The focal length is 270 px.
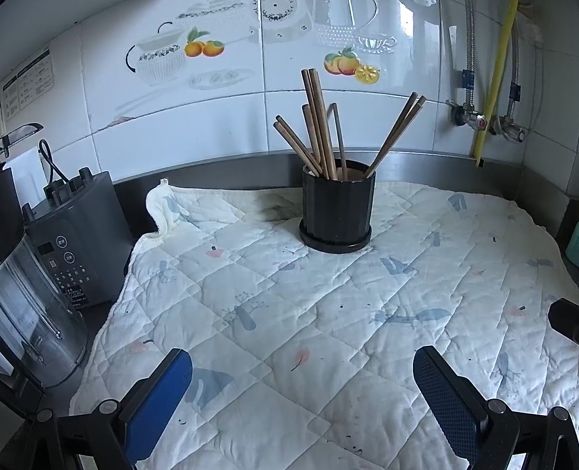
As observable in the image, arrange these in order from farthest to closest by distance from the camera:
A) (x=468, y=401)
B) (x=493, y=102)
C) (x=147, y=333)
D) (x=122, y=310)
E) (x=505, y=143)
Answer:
(x=505, y=143), (x=493, y=102), (x=122, y=310), (x=147, y=333), (x=468, y=401)

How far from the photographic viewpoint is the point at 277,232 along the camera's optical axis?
16.88 inches

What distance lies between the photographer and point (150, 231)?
1.460 ft

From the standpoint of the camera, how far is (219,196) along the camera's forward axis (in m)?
0.448

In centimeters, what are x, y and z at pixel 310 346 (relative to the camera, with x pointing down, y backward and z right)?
(10.9, -24.8, 2.1)

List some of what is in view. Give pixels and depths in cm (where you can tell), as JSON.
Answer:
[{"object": "black ribbed holder", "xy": [338, 205], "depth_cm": 34.7}, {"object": "blender jug", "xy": [18, 299]}, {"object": "white quilted cloth", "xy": [301, 316], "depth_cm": 28.2}]

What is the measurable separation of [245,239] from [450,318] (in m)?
0.313

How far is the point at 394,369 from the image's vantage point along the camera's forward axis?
0.710ft

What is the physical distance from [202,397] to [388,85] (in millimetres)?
531

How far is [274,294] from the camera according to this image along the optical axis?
0.314 meters

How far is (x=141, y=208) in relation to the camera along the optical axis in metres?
0.431

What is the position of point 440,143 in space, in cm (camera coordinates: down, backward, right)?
(-20.1, -47.0, 30.5)

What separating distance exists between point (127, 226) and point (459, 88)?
0.678 m

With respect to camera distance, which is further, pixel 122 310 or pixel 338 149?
pixel 338 149

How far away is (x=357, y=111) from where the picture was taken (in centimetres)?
43.1

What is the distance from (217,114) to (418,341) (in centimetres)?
43.7

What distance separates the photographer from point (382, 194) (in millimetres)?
474

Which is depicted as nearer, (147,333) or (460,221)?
(147,333)
